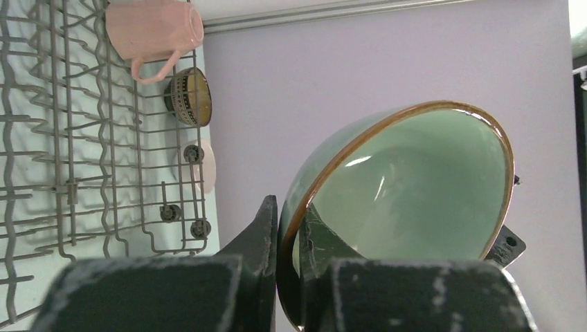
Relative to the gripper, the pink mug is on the left.
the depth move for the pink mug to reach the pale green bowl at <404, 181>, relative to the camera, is closer
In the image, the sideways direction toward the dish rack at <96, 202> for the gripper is left.
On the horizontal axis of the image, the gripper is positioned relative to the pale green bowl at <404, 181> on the left.
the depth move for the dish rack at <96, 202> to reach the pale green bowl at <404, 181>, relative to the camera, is closer
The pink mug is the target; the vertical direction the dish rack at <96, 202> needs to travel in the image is up.
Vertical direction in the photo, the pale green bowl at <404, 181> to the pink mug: up.
